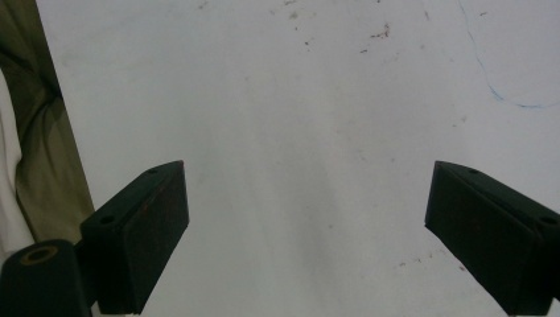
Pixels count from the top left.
(1) Depth of the desk near [297, 99] from the viewer? Reply in plain English.
Solution: Close to 20.9 centimetres.
(2) Could you check if the spot at [65, 138] is closer to the camera than 80 centimetres?
Solution: yes
(3) Out of the spot at [132, 197] and the spot at [436, 272], which is closer in? Reply in plain English.
Solution: the spot at [132, 197]
(4) the depth at the spot at [196, 159]? Reply in plain English.
Solution: Somewhere near 21.2 centimetres.
(5) Compute the norm of the vector from the spot at [436, 272] to the desk near [297, 99]. Reply in plain English.
Solution: They're about 15.9 centimetres apart.
(6) How far away does the spot at [75, 23] sit from the point where this was shot? Reply in plain English.
Solution: The depth is 21.7 centimetres.
